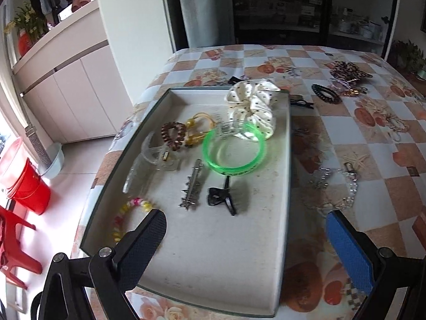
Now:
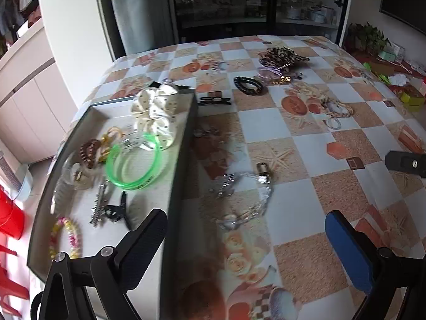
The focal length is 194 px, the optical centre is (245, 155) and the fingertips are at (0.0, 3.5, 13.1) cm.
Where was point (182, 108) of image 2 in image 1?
[279, 105]
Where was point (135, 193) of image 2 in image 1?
[235, 179]
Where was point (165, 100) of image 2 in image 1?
[270, 95]
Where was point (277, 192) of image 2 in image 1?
[361, 188]
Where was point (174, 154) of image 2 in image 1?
[274, 146]
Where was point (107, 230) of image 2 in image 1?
[201, 214]
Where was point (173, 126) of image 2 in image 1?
[273, 121]
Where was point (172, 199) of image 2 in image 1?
[289, 186]
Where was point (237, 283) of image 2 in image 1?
[333, 263]
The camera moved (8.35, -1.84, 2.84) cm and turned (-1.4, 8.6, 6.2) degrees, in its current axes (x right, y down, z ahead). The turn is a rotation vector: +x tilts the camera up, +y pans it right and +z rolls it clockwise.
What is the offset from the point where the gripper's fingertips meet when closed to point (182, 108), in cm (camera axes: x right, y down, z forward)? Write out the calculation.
Match in image 1: (279, 105)
Lens distortion: too large to triangulate
Depth ≈ 23.2 cm
Right of the camera ≈ -8.1 cm
Down from the camera ≈ -6.0 cm
Offset = (right, down, depth) - fingertips = (-8.1, -6.0, 23.2) - (0.0, 3.5, 13.1) = (-8.1, -9.5, 10.1) cm
Would closing now pinch that exact spot? no
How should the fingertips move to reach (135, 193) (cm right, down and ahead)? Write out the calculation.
Match in image 1: (235, 179)
Lens distortion: too large to triangulate
Depth ≈ 19.2 cm
Right of the camera ≈ -12.6 cm
Down from the camera ≈ 4.3 cm
Offset = (right, down, depth) - fingertips = (-12.6, 4.3, 19.2) - (0.0, 3.5, 13.1) = (-12.6, 0.8, 6.1) cm
Would closing now pinch that exact spot? no
